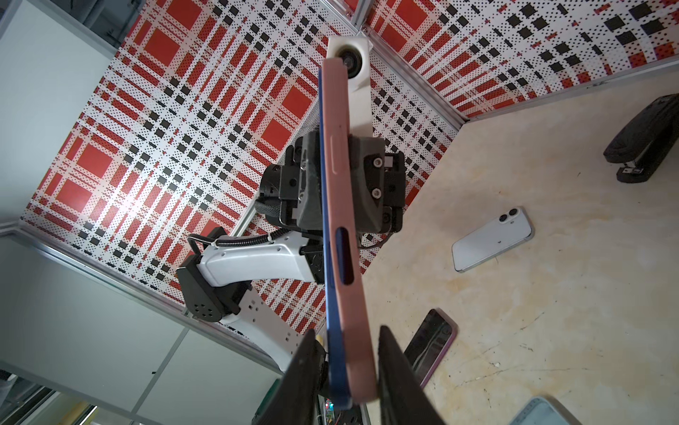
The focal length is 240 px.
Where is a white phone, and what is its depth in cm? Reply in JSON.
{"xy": [492, 239], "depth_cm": 43.2}
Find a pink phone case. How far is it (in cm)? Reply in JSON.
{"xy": [343, 205], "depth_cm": 9.3}
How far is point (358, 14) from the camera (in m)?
0.663
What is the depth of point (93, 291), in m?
0.739
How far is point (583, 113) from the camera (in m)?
0.425
